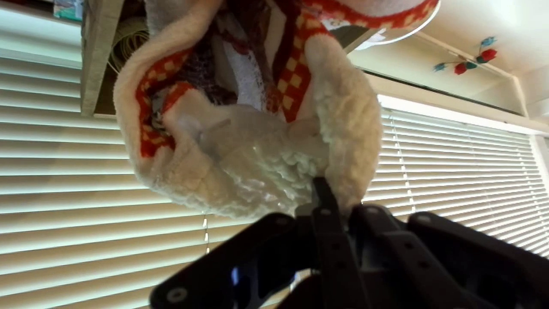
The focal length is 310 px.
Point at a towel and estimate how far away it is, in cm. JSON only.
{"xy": [233, 53], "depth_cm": 17.6}
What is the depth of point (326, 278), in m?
0.083
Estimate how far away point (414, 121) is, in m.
0.843
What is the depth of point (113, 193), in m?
0.383
